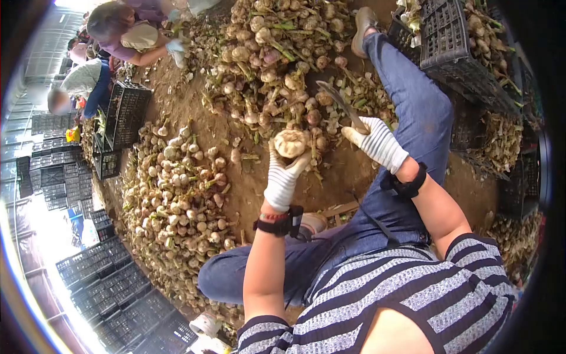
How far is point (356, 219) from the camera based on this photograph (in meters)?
0.405

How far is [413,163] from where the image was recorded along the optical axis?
0.254 metres

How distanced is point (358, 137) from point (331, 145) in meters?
0.336

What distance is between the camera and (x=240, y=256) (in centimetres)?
44.7

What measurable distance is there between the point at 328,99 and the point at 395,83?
247mm

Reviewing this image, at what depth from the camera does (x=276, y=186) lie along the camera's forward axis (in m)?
0.338

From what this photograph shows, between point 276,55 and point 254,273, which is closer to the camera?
point 254,273

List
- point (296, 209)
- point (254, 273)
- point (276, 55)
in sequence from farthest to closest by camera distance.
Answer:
point (276, 55) → point (296, 209) → point (254, 273)

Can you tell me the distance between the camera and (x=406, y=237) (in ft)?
0.930

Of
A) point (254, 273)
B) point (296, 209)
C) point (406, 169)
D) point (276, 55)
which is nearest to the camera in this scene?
point (406, 169)

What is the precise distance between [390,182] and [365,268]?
179mm

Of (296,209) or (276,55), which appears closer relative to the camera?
(296,209)

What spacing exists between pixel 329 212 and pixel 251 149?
1.303 feet

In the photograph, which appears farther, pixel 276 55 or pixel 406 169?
pixel 276 55

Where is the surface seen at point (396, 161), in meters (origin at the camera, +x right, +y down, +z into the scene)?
(0.206, -0.018, 0.259)

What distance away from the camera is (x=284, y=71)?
60.3 cm

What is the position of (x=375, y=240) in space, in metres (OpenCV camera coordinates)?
(0.205, 0.142, 0.313)

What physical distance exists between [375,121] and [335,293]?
11.62 inches

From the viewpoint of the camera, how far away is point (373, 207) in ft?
1.246

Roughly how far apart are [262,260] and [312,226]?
0.317 metres

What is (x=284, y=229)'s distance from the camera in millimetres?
349

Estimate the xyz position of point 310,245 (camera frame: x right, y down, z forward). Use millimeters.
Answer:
(92, 195, 446)

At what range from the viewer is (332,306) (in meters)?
0.194
